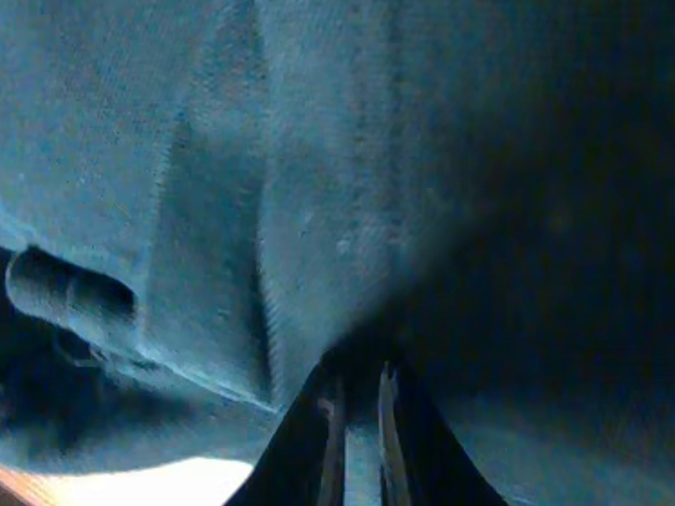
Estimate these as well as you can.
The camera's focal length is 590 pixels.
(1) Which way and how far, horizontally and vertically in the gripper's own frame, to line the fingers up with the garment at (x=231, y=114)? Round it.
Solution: Left by 2 cm; up by 4 cm
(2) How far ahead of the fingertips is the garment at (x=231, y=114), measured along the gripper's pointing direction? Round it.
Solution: 2 cm
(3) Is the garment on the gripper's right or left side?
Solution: Left
